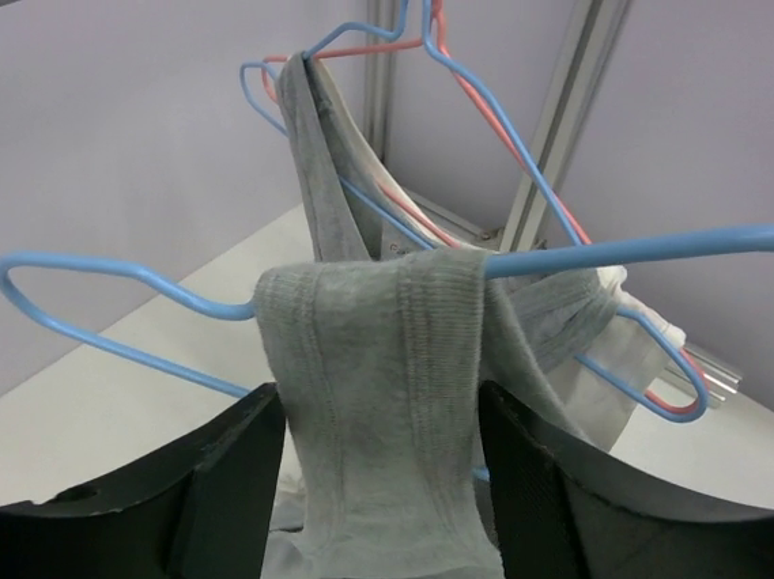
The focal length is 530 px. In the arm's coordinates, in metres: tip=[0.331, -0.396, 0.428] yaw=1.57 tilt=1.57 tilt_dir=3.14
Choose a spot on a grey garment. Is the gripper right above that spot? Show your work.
Grey garment: at (389, 567)
Where the gripper would land: (377, 395)
Error right in the image ≈ 0.006 m
Error up in the image ≈ -0.026 m
Image right, in the arm's axes = (cos(yaw), sin(yaw)) = (cos(1.57), sin(1.57)) = (0.001, 1.000)
Image up, in the arm's axes = (-sin(yaw), cos(yaw)) = (-1.000, 0.001)
Move = error right × image right + error up × image up = 0.006 × (0.001, 1.000) + (-0.026) × (-1.000, 0.001) = (0.026, 0.006) m
Target = tip + move = (0.331, -0.396) + (0.026, 0.006) = (0.357, -0.390) m
Distance to move = √(0.026² + 0.006²) = 0.027 m
Lined up (within 0.02 m)? 0.027 ≥ 0.02, so no
